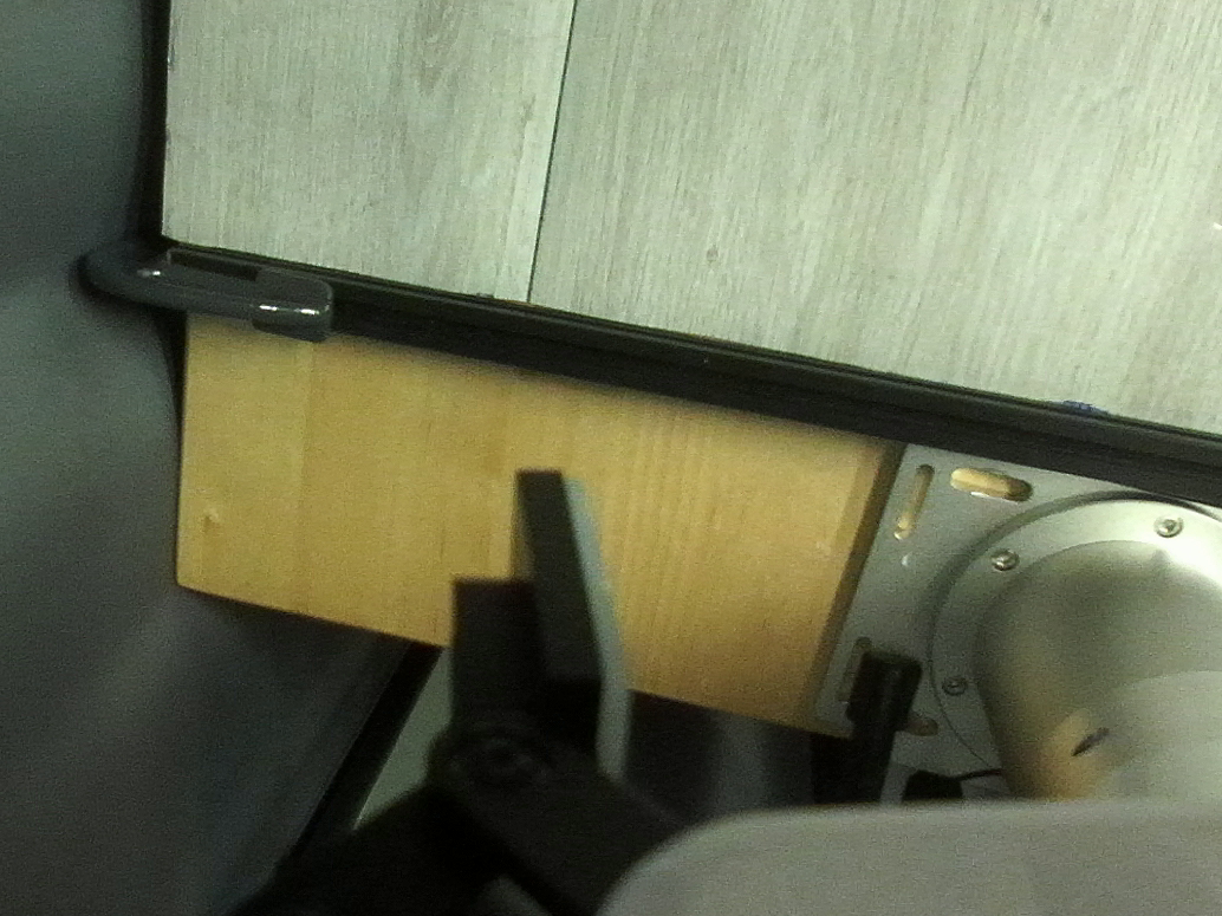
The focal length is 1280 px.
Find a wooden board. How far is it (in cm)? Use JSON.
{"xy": [359, 441], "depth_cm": 54.5}
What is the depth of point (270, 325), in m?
0.501
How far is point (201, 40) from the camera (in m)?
0.499
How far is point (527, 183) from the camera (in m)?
0.488
